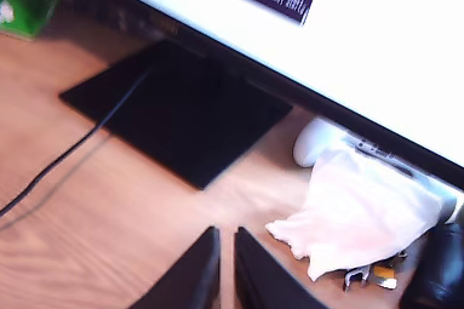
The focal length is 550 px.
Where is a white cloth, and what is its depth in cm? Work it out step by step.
Pixel: (367, 210)
Edges: (310, 276), (394, 168)
Apparent size = sqrt((394 - 310)^2 + (276 - 168)^2) = 137 px
True size: about 11.2 cm
Distance = focal length * true size / apparent size = 550 * 11.2 / 137 = 45.0 cm
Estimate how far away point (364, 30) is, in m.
0.386
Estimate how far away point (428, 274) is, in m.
0.439
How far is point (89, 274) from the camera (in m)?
0.408
